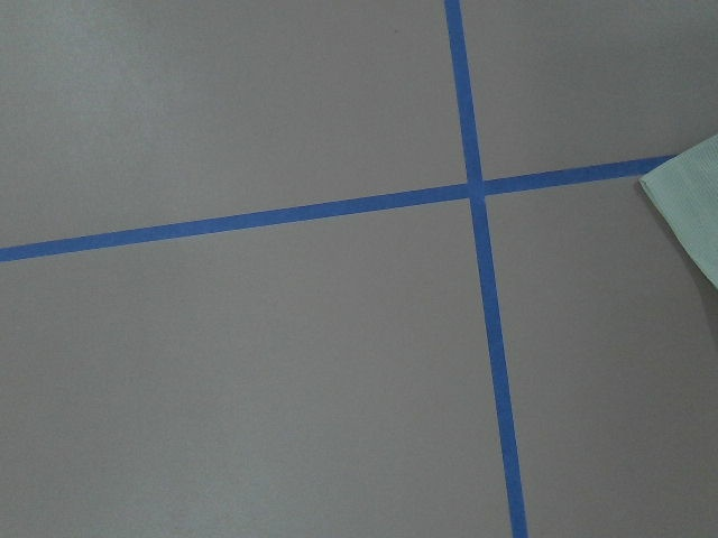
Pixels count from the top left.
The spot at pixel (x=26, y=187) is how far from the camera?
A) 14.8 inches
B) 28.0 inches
A)

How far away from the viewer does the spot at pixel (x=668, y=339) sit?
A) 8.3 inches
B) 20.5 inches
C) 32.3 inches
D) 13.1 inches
D)

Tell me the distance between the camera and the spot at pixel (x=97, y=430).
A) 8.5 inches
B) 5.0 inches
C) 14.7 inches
C)

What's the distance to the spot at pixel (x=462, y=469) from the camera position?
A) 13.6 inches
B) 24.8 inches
A)

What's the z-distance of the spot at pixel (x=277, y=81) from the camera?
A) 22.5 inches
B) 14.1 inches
B)

